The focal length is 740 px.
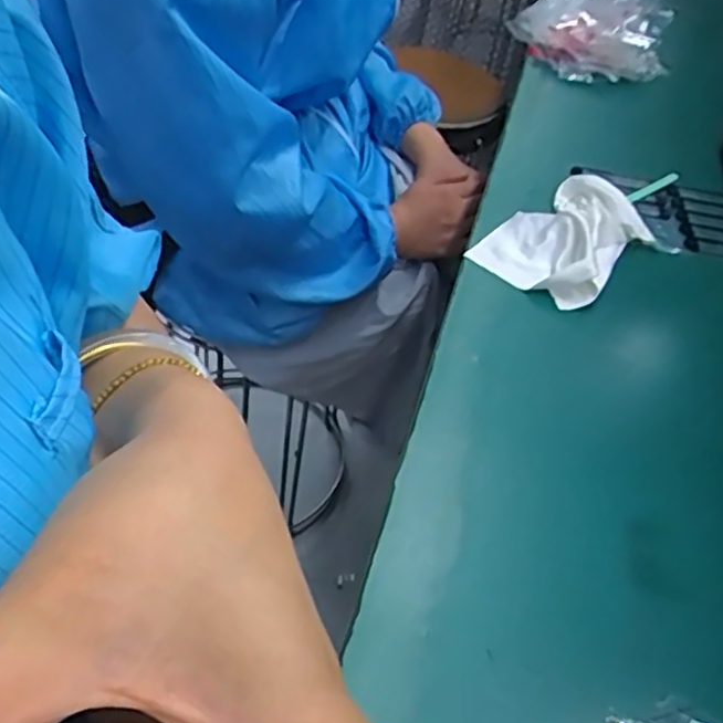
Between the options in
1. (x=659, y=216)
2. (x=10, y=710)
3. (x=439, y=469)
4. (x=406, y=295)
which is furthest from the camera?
(x=406, y=295)

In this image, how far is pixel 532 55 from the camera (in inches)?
30.02

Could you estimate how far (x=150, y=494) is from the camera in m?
0.145

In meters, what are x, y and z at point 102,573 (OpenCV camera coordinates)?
(-0.046, 0.038, 0.130)

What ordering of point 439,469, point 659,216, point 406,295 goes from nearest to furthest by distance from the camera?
1. point 439,469
2. point 659,216
3. point 406,295

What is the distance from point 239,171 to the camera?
0.593 meters

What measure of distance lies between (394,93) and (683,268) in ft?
1.322

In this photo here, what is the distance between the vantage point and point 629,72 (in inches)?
30.55

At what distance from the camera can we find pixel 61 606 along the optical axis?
0.123 m

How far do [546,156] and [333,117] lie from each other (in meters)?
0.243

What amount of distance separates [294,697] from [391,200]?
0.733 meters

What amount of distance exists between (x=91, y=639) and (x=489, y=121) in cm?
122.4

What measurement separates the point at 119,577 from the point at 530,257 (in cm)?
44.8

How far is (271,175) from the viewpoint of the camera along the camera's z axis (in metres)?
0.617

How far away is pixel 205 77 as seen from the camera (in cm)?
53.1

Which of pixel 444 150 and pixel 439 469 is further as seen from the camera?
pixel 444 150

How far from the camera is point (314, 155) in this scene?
0.760 m

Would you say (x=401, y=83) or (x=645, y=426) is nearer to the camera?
(x=645, y=426)

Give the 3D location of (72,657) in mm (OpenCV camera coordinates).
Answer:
(-47, 48, 119)

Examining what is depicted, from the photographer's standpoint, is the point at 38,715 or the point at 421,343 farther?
the point at 421,343

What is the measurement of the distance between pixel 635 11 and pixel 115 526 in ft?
2.702

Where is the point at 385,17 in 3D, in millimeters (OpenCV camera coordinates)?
(23, -327, 702)

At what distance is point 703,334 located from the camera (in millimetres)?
543
